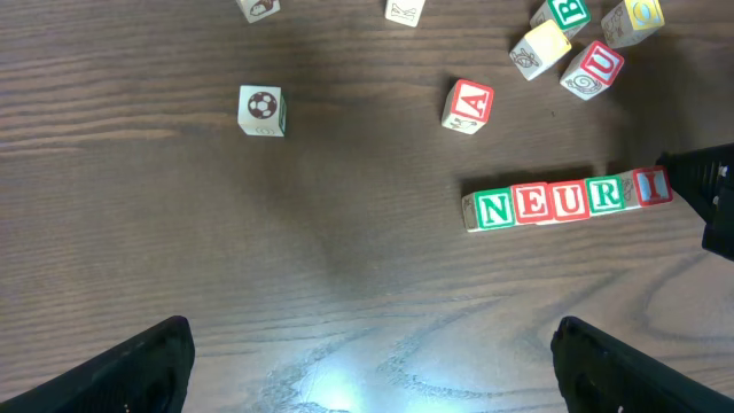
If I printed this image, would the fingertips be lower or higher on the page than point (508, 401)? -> higher
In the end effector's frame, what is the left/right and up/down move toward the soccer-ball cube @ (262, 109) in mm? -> left: 80; up: 16
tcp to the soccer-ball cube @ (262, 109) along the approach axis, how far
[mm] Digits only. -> 209
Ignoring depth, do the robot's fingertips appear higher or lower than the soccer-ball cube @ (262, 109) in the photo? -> lower
